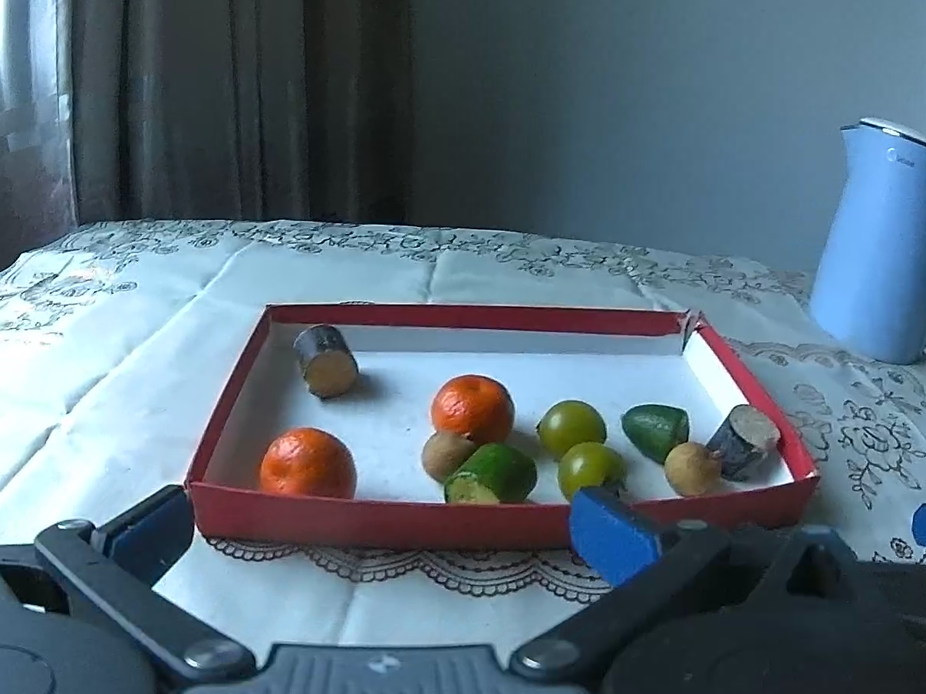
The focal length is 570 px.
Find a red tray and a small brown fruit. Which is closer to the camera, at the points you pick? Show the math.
Red tray: pixel (498, 523), depth ≈ 23.0 cm
Small brown fruit: pixel (446, 454), depth ≈ 26.9 cm
Compare the depths: 23.0 < 26.9
Answer: red tray
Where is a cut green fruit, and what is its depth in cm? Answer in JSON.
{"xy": [490, 475], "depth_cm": 24.1}
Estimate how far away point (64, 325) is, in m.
0.433
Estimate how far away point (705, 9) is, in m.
0.851
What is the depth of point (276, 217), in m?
1.026
